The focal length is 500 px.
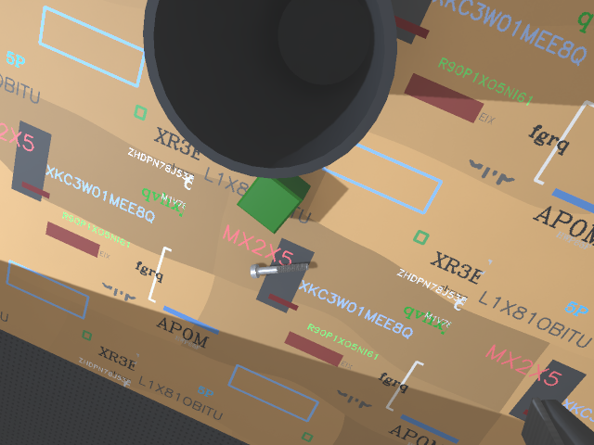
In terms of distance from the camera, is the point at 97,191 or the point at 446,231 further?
the point at 97,191

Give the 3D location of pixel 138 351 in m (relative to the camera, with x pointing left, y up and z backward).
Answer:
(0.100, -0.082, -0.314)

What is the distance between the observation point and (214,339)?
0.298 meters

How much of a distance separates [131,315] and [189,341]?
39mm

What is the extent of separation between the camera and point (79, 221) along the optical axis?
284 millimetres

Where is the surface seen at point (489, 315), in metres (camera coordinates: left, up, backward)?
(-0.099, -0.048, -0.255)

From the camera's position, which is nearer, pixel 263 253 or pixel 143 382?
pixel 263 253

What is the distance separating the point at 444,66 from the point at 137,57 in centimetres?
14.3

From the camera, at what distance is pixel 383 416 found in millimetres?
294

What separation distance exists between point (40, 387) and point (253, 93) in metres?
1.333

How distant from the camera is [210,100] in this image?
15.5 centimetres

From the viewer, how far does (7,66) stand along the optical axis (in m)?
0.256

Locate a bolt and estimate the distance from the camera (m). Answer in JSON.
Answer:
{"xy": [259, 271], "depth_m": 0.266}

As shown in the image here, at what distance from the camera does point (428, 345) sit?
0.884 ft

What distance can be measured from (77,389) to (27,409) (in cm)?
18.9

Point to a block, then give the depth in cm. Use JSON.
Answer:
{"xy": [274, 199], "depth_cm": 22.9}

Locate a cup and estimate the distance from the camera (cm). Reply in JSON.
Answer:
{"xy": [271, 77], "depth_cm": 20.3}

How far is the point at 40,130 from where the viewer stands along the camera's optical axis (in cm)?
26.6

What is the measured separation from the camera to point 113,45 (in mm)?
240

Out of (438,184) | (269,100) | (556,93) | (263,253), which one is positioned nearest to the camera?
(269,100)
